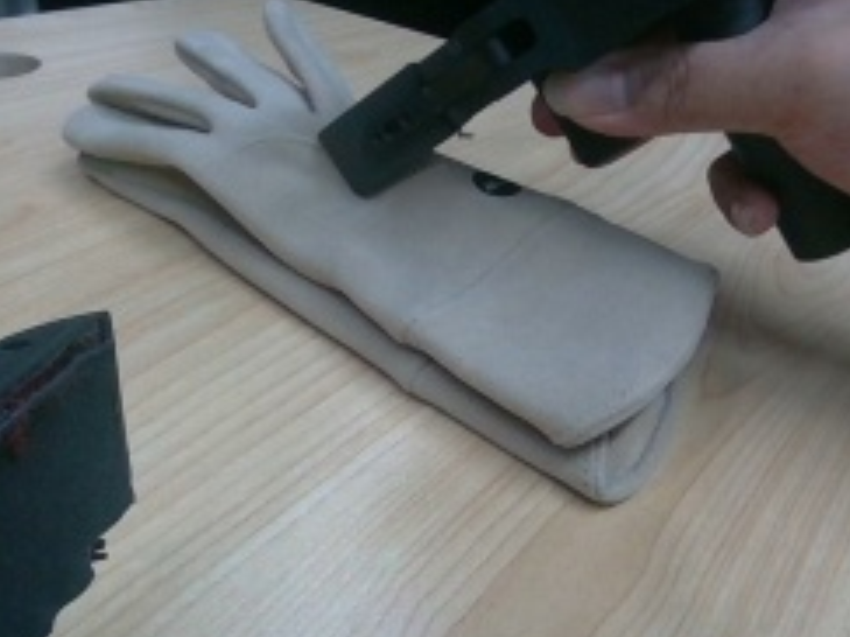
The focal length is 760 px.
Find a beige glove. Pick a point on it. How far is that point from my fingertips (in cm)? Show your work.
Where the fingertips would meet: pixel (488, 369), depth ≈ 11.4 cm
Beige glove: pixel (522, 309), depth ≈ 19.9 cm
Forward = object depth − fingertip depth = 19.9 − 11.4 = 8.5 cm
Right of the fingertips ≈ 1.6 cm
Down from the fingertips ≈ -1.0 cm
Total distance = √(forward² + right² + down²) = √(8.5² + 1.6² + (-1.0)²) = 8.7 cm
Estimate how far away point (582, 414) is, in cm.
17.6
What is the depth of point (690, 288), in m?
0.201
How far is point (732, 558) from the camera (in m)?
0.166
